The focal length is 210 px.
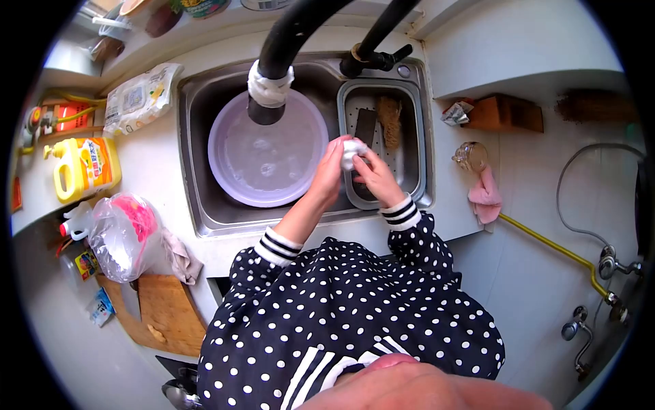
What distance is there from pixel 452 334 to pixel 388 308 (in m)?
0.095

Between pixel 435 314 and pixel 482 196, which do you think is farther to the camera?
pixel 482 196

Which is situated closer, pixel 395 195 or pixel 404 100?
pixel 395 195

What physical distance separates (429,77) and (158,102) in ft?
2.098

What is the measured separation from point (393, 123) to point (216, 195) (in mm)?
537

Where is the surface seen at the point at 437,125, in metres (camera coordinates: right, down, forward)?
(0.272, -0.213, 0.458)

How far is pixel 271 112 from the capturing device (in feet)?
0.729

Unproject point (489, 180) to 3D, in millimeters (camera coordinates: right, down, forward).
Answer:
(440, -80, 456)

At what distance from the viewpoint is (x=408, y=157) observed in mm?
554

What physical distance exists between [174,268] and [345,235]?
434mm

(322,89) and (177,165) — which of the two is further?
(322,89)

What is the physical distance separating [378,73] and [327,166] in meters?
0.316

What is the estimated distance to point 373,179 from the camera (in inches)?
13.85

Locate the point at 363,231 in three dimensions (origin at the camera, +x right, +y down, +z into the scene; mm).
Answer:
(78, 54, 506)

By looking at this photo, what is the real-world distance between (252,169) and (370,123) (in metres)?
0.362

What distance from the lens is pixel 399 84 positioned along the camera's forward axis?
450mm

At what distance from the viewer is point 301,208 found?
343mm

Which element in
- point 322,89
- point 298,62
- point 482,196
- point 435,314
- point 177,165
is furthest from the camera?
point 322,89

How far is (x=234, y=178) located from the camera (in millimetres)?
552

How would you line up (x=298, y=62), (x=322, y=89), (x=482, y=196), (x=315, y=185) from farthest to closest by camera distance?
(x=322, y=89) > (x=482, y=196) > (x=298, y=62) > (x=315, y=185)

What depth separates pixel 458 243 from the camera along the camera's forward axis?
702 millimetres

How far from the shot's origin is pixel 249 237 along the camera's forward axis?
18.04 inches

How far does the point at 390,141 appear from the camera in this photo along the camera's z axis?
21.17 inches
